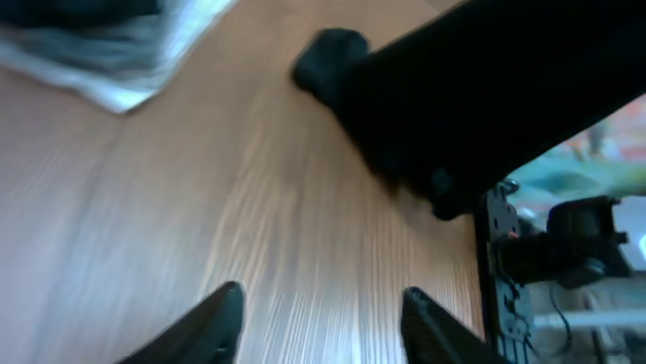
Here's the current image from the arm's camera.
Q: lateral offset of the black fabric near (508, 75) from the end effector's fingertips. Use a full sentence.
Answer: Compared with the fingertips, the black fabric near (508, 75) sits off to the side by 17.7 centimetres to the right.
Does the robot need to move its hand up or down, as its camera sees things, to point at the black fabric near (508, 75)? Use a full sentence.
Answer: For pointing at the black fabric near (508, 75), the required shift in the wrist image is up.
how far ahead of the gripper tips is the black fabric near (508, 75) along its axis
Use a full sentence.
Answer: The axial distance from the jaws to the black fabric near (508, 75) is 25.7 centimetres.
